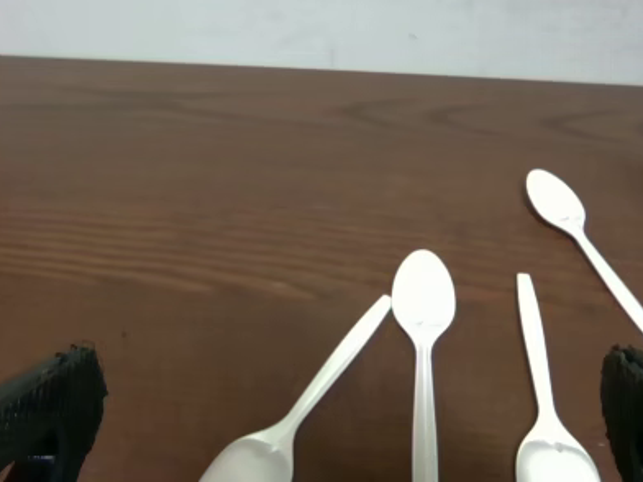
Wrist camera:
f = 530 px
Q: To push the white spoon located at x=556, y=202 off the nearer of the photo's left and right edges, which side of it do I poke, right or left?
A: left
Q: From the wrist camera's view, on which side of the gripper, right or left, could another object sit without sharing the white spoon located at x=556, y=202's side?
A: left
